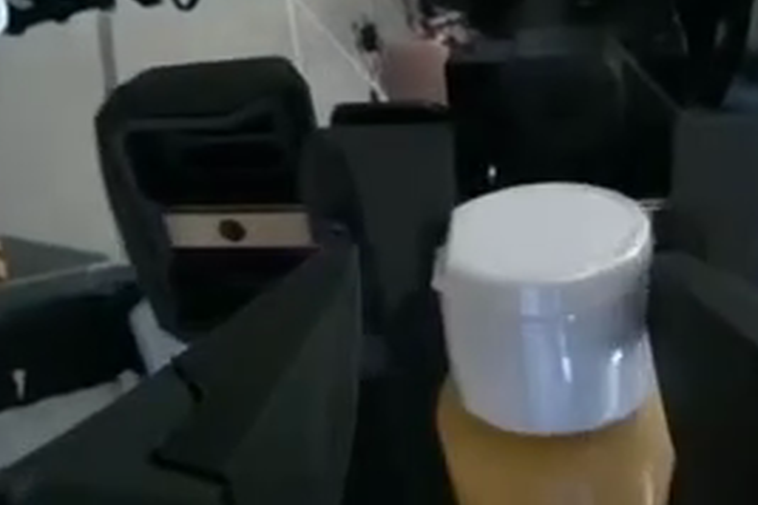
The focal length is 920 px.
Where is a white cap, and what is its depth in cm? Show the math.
Pixel: (549, 242)
Endpoints: (542, 185), (546, 432)
Span in pixels = √((546 - 542)² + (432 - 185)²) = 247 px
Physical span ≈ 3.1 cm
Distance from the camera = focal length × physical span / span in pixels = 920 × 3.1 / 247 = 11.5 cm
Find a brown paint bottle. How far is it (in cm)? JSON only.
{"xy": [557, 444], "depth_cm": 10.8}
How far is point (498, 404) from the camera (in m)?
0.107
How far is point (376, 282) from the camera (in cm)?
14.4
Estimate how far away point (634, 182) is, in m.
0.182
